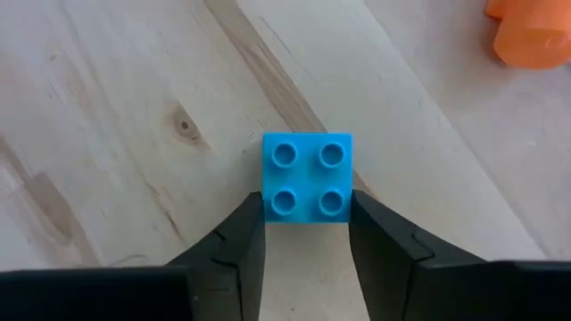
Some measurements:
How far should the jaws open to grab the blue four-stud block in cm?
3.1 cm.
Camera-to-table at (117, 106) range?
Options: 12.3 cm | 7.9 cm
12.3 cm
Compute the norm of the vector from the table at (117, 106) to the blue four-stud block at (309, 178).
Options: 8.8 cm | 14.1 cm
8.8 cm
